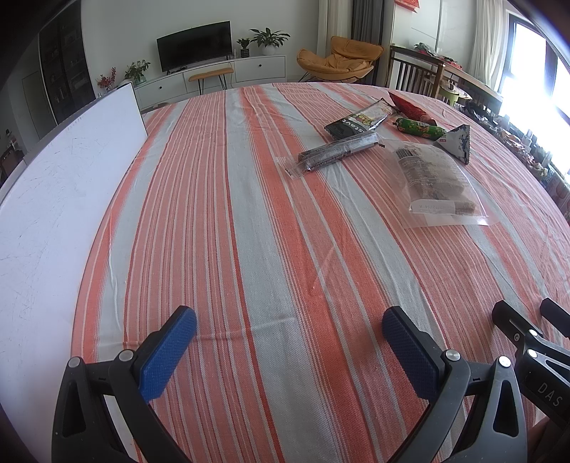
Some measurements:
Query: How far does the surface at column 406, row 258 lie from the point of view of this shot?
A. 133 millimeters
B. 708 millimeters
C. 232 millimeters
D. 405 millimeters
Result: A
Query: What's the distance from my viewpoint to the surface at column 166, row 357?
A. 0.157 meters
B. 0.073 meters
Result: B
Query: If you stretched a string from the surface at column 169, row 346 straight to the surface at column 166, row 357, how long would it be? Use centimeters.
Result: 0.5 centimeters
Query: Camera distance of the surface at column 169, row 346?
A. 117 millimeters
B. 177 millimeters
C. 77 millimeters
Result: C
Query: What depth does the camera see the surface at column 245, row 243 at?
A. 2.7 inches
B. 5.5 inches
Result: B
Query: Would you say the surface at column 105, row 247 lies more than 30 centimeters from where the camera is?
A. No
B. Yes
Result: A
